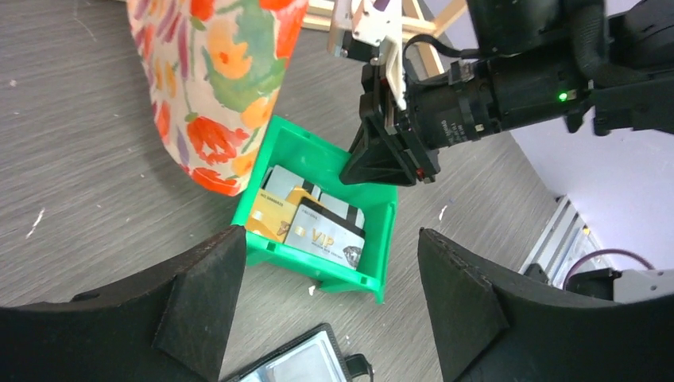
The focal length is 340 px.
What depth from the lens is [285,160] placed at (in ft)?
1.151

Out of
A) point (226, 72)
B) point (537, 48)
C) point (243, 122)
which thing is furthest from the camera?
point (537, 48)

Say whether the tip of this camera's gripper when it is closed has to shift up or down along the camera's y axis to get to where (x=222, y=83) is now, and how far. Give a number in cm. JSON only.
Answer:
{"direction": "up", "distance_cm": 7.5}

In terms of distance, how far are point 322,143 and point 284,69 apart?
0.153 m

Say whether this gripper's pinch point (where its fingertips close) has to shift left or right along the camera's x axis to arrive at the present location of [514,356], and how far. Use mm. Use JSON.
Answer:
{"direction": "right", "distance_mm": 39}

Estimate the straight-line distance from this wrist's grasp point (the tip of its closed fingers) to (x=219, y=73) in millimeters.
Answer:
101

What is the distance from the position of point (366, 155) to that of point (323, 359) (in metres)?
0.194

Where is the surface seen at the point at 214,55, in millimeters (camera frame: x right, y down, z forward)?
(-61, -69, 170)

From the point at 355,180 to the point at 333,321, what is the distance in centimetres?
15.0

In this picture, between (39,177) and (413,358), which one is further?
(413,358)

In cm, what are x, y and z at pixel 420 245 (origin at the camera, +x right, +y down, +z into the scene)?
(3.5, 2.2, 14.6)

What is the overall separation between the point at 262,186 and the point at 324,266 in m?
0.109

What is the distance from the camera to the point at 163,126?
25.1 cm

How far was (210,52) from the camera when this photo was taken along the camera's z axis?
0.561ft

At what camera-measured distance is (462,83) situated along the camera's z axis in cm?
24.1

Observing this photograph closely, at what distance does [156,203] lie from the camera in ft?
1.021

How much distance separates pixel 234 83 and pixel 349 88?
32.4 cm

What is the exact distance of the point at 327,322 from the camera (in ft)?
1.145

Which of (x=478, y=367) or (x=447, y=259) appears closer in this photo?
(x=478, y=367)

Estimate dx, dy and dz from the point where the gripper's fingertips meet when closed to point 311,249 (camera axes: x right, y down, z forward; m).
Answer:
(-0.023, 0.039, 0.197)

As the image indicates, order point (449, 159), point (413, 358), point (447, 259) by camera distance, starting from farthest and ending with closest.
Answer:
point (449, 159)
point (413, 358)
point (447, 259)

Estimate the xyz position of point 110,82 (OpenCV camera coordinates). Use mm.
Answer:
(-216, -106, 324)

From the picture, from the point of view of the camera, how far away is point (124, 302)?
68 mm

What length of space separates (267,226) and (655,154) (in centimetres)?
63.4

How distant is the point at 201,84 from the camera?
7.46 inches

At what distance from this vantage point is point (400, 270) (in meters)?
0.423

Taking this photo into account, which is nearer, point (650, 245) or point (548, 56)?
point (548, 56)
